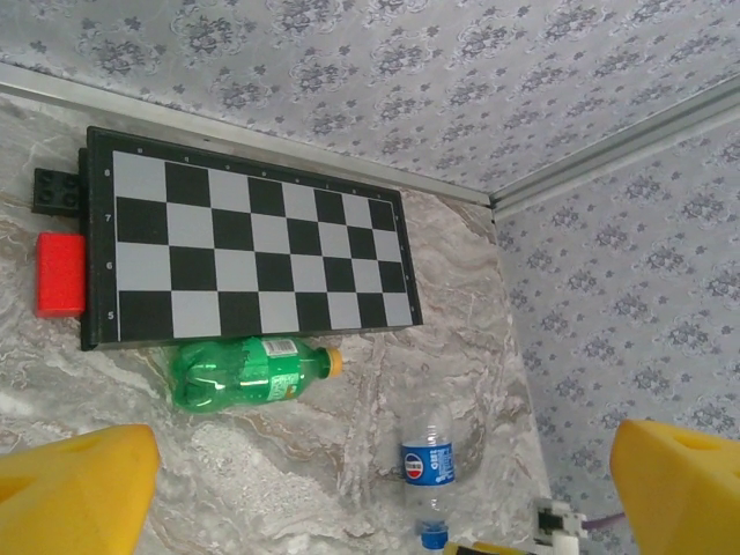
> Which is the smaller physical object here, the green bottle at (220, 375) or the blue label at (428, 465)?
blue label
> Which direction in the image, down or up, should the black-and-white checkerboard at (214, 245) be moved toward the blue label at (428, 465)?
down
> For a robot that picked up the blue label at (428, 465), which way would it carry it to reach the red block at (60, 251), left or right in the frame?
left
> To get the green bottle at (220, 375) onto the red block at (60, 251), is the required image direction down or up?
up
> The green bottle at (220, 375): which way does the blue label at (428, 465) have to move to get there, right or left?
left
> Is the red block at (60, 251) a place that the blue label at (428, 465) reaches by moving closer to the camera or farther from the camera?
closer
